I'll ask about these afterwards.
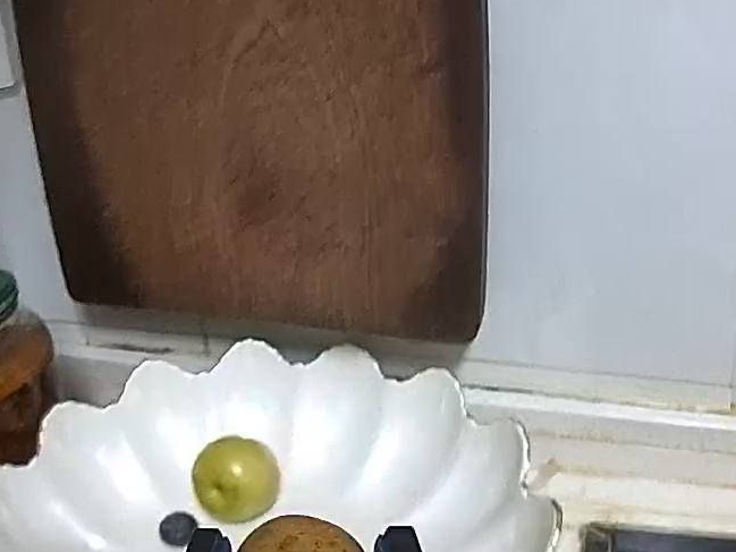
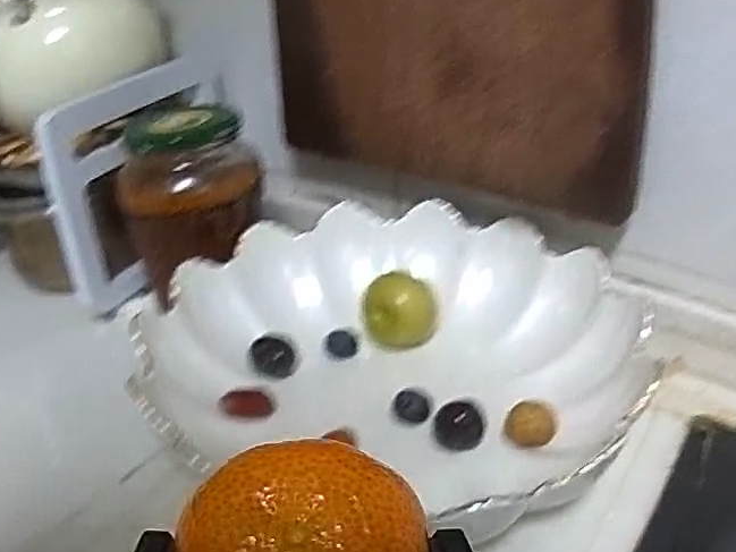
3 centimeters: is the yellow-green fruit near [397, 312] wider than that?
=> yes
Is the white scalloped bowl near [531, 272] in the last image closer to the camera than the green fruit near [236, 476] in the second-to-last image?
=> no
